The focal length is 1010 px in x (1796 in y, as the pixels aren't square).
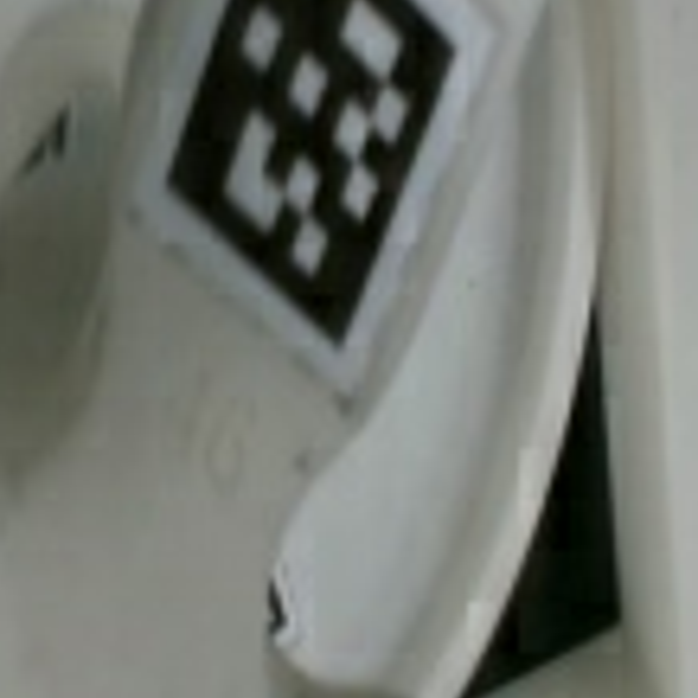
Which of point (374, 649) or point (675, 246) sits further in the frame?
point (374, 649)

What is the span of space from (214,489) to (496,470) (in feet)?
0.443

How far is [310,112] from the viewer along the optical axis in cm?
9.2

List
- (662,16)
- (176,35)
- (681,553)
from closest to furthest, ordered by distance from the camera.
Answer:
1. (176,35)
2. (662,16)
3. (681,553)

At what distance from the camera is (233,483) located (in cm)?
9.9

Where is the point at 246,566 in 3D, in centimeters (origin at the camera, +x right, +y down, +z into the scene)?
(-1.0, 1.2, 10.2)

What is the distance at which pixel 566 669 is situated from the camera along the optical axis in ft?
0.831

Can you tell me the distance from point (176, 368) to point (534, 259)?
0.438 ft

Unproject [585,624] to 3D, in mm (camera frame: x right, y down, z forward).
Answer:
(58, 38, 254)

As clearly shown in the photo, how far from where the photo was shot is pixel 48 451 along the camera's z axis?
0.310 ft

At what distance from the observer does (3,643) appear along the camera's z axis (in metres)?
0.098

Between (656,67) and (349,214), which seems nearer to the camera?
(349,214)

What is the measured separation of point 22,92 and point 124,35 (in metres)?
0.020

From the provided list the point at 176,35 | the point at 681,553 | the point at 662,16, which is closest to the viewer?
the point at 176,35

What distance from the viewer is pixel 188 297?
94 mm

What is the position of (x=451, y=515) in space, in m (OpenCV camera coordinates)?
(0.023, 0.021, 0.231)

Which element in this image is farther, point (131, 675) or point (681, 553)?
point (681, 553)

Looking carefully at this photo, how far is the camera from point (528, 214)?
0.216m

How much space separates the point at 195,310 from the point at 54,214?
0.150 feet

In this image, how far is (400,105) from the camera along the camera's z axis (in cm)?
9.4

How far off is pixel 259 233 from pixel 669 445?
0.140 m

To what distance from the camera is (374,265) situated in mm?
97

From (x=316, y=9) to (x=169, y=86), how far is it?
0.045ft
